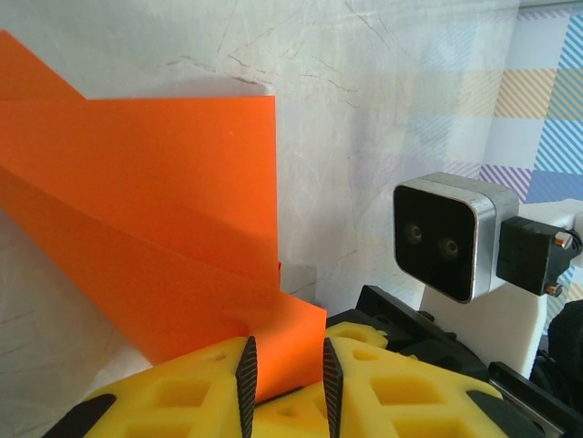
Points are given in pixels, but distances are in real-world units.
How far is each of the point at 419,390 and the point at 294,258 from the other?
85 millimetres

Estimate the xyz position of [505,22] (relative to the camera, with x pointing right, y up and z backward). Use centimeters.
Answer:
(30.6, 27.6, -49.5)

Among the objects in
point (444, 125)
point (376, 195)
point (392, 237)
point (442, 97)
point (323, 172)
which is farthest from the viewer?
point (444, 125)

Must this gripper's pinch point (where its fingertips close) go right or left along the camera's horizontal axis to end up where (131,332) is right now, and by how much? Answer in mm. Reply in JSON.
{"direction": "left", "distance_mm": 39}

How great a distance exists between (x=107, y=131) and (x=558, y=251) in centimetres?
13.5

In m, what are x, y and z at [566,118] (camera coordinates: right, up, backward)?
(0.461, 0.168, -0.582)

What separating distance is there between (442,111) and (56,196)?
31.0cm

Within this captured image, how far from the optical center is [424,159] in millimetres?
288

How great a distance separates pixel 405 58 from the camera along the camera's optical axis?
0.209 m

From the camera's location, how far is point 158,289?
0.281ft

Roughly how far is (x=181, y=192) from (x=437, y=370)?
7.0cm

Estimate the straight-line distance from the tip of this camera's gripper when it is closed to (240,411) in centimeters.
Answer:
2.0

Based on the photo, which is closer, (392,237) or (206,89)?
(206,89)

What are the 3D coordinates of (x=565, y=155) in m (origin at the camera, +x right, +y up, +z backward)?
(0.457, 0.106, -0.580)

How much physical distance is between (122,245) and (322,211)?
9.9 centimetres

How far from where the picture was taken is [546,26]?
0.605 metres

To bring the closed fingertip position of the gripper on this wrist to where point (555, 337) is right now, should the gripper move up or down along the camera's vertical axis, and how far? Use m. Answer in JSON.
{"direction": "down", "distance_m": 0.024}

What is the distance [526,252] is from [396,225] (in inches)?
1.98

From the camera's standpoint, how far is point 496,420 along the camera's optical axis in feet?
0.181

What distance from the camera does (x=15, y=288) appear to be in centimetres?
6.7

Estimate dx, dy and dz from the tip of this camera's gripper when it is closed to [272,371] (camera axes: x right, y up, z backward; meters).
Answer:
(-0.005, -0.012, -0.019)

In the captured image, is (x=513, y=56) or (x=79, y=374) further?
(x=513, y=56)

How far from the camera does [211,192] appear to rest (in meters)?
0.098

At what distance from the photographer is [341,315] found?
0.160 meters

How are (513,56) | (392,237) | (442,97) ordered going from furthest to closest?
(513,56) > (442,97) > (392,237)

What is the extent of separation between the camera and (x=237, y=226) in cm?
11.0

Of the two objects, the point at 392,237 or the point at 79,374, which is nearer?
the point at 79,374
